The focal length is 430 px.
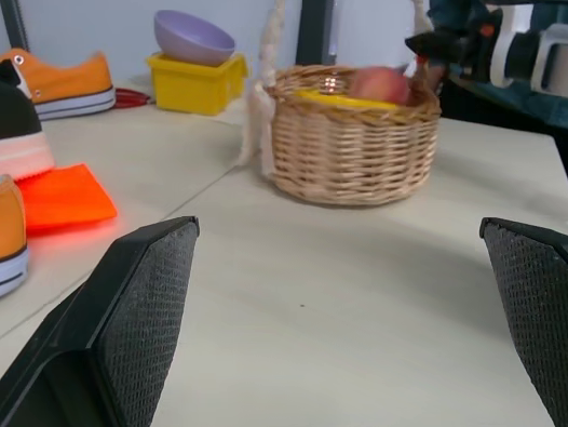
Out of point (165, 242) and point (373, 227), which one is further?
point (373, 227)

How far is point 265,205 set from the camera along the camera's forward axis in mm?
422

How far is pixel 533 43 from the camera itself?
0.373 m

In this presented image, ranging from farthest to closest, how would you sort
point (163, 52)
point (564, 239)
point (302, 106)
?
point (163, 52), point (302, 106), point (564, 239)

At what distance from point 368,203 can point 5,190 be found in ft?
0.998

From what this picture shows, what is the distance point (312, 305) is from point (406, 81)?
307 millimetres

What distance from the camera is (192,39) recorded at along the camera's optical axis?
0.656m

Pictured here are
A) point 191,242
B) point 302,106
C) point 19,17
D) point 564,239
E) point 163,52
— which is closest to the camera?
point 564,239

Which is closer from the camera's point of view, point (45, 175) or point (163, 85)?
point (45, 175)

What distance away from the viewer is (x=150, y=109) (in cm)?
68.5

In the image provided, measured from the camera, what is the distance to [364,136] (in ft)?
1.254

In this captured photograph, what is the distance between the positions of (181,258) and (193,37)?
27.44 inches

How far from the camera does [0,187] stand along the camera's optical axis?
0.988 ft

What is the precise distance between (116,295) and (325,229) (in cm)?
32.9

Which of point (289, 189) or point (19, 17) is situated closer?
point (289, 189)

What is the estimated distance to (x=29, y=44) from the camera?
0.877m

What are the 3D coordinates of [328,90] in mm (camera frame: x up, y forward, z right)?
(159, 546, 58)

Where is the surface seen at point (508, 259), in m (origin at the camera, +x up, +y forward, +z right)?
(-0.010, 0.090, 0.048)

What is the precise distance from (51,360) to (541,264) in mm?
81

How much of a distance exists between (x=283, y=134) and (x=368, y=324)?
203mm

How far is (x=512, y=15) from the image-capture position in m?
0.380

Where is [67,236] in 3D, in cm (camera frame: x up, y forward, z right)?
(-1.9, 36.8, -18.3)

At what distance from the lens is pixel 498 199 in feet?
1.525
